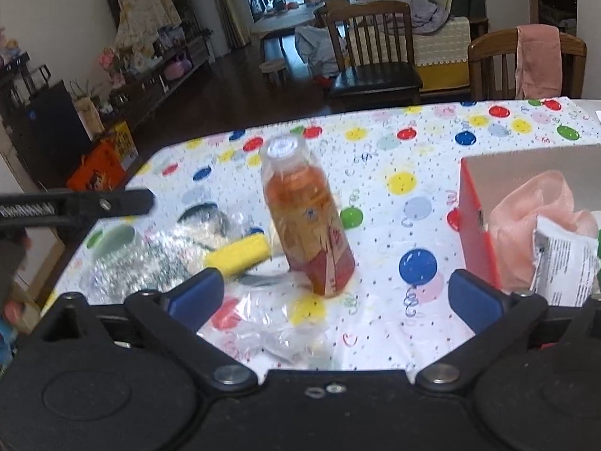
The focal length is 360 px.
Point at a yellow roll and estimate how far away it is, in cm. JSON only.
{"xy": [239, 255], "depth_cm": 42.7}
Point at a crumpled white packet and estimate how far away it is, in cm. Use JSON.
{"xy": [567, 260], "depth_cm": 26.2}
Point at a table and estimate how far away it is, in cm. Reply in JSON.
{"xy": [441, 151], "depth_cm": 55.2}
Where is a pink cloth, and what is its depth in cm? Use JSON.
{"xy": [531, 217], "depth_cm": 31.0}
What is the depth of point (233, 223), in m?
0.489
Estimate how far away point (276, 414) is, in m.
0.050
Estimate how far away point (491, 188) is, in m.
0.379
